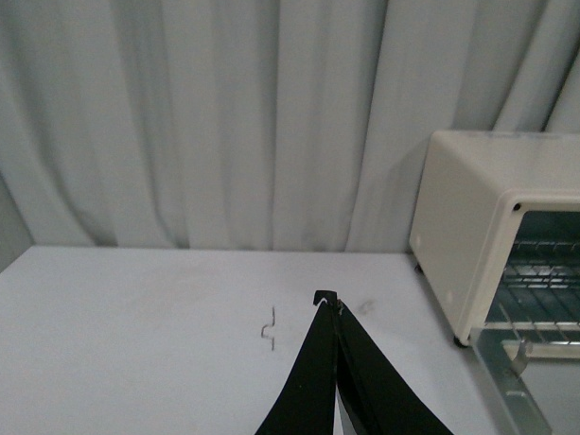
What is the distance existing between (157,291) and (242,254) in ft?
0.453

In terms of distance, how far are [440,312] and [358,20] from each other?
365 millimetres

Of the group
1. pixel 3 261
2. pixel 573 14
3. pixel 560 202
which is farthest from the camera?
pixel 3 261

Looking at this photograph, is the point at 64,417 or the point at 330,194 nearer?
the point at 64,417

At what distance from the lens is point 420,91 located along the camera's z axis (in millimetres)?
460

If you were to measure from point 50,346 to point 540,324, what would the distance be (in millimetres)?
544

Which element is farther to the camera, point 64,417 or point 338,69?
point 338,69

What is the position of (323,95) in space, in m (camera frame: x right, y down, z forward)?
(0.040, -0.148, 0.462)

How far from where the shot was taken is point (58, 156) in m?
0.527

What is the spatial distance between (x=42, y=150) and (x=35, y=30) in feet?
0.492

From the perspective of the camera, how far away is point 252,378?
39.2 cm

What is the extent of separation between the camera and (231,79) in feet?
1.510

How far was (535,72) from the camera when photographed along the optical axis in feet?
1.453

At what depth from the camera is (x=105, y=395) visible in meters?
0.372

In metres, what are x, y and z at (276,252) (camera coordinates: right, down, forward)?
(-0.021, 0.055, 0.596)

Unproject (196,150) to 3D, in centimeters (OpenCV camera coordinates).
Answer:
(-12.3, -8.8, 49.8)

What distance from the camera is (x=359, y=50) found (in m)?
0.437

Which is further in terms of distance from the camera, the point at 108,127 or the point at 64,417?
the point at 108,127

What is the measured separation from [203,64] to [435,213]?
0.333 m

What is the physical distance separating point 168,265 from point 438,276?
378 mm

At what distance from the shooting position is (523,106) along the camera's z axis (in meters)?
0.465

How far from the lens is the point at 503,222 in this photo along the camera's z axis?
32.6 centimetres

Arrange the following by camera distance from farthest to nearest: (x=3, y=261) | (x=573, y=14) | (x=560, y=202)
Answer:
(x=3, y=261), (x=573, y=14), (x=560, y=202)
